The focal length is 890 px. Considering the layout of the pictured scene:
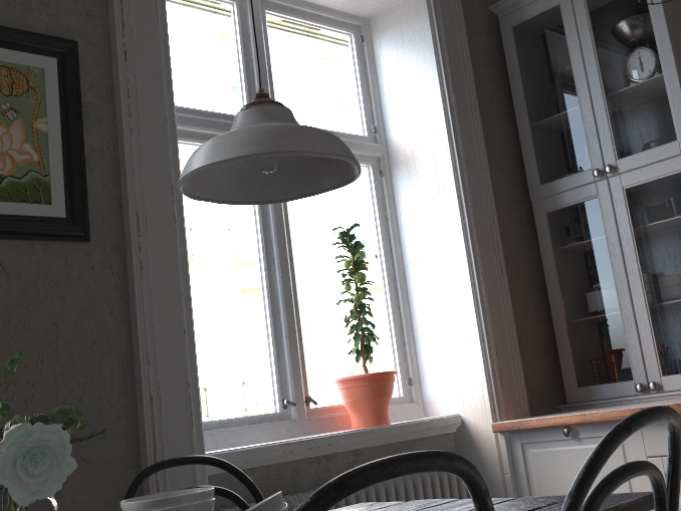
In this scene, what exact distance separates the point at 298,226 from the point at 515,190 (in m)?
4.54

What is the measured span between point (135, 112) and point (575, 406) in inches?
87.0

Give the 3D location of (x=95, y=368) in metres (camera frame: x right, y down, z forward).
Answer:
(-0.68, 0.31, 2.52)

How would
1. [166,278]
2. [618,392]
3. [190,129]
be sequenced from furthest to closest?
1. [618,392]
2. [190,129]
3. [166,278]

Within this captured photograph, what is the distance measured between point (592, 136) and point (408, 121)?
807mm

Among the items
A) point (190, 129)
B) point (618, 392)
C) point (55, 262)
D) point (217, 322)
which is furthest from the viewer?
point (217, 322)

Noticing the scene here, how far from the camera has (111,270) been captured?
8.56ft

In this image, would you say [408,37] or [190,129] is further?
[408,37]

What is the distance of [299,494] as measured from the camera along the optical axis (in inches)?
121

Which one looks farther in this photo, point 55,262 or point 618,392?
point 618,392

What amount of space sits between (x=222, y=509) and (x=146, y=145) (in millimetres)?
1176

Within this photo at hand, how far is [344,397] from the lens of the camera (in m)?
3.48

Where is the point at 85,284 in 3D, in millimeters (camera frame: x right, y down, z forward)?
(-715, 80, 2546)

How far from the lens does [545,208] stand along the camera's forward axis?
392 cm

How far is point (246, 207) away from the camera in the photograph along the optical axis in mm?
8046

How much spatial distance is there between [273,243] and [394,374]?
0.70 metres

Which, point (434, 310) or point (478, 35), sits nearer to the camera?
point (434, 310)

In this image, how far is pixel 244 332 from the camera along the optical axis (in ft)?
25.4

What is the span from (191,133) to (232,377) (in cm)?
445

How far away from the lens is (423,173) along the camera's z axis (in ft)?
12.7

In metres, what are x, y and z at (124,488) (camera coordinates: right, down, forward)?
(-0.59, 0.63, 2.50)

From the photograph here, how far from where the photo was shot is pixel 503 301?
3.75 meters

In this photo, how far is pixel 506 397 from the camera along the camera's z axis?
3.62m
